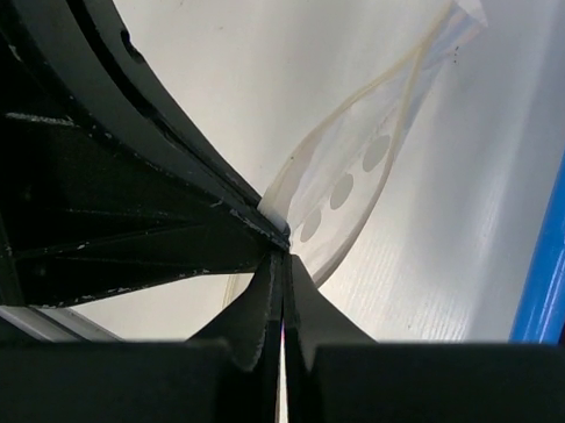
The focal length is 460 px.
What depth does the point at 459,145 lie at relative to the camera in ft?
1.01

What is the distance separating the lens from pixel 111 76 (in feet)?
0.35

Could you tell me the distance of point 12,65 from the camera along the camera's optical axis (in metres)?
0.08

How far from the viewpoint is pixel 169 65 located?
39.2 centimetres

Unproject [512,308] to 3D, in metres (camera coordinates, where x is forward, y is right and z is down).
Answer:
(0.305, 0.155, 0.066)

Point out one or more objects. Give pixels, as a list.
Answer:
- zip-top bag (358,183)

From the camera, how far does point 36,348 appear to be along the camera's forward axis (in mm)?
35

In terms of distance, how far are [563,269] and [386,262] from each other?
15.7 centimetres

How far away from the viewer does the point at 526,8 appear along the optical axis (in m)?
0.29

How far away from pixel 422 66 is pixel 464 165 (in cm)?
7.4

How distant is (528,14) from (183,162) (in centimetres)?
27.6

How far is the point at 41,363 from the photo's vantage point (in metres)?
0.03

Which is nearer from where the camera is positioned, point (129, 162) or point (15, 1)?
point (15, 1)

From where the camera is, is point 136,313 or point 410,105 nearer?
point 410,105

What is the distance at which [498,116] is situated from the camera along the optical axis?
299mm

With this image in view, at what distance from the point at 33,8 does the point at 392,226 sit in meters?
0.29

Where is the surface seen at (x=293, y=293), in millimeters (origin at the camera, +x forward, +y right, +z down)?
(106, 3, 19)

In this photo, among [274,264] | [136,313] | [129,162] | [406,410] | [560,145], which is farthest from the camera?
[136,313]
